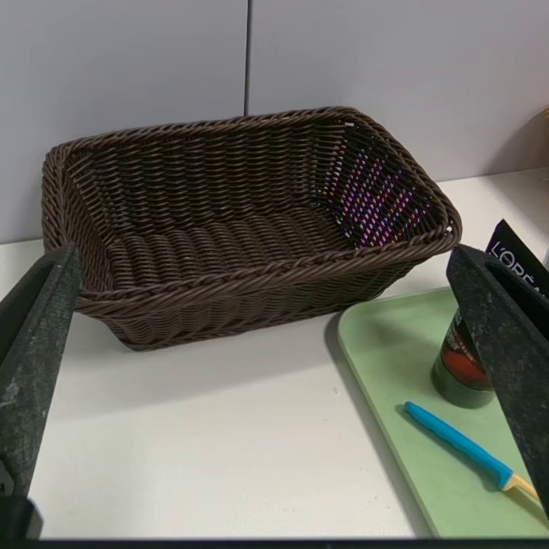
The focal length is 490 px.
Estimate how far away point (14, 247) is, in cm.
48.6
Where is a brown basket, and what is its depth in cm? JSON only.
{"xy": [246, 222], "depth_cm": 49.3}
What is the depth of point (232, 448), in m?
0.338
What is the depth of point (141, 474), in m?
0.326
